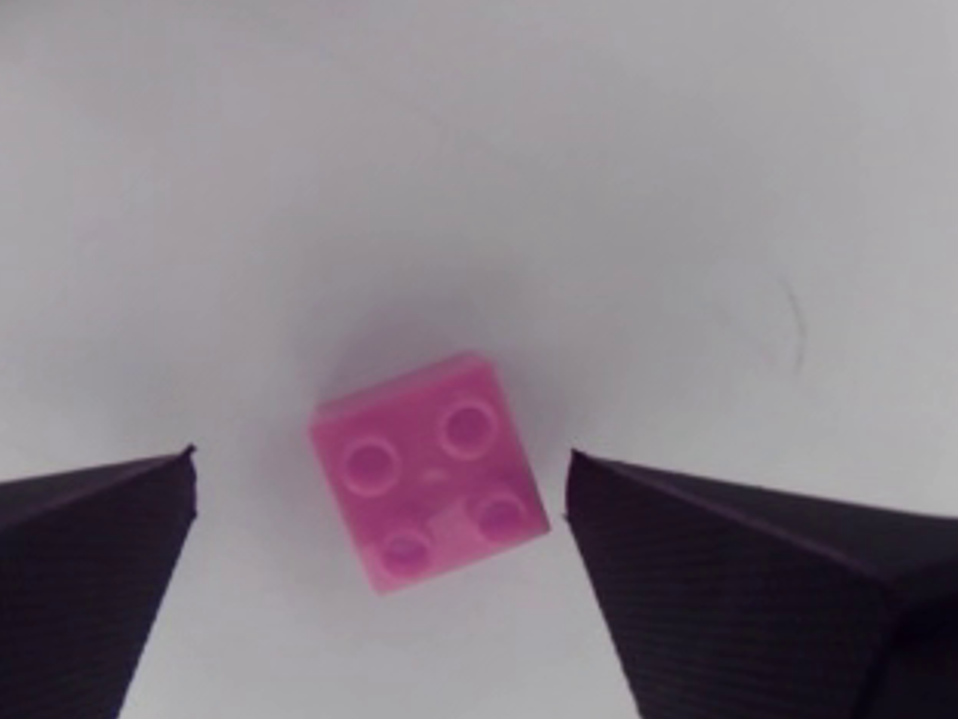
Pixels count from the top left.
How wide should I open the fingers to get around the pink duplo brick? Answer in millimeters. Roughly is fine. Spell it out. Thirty-one millimetres
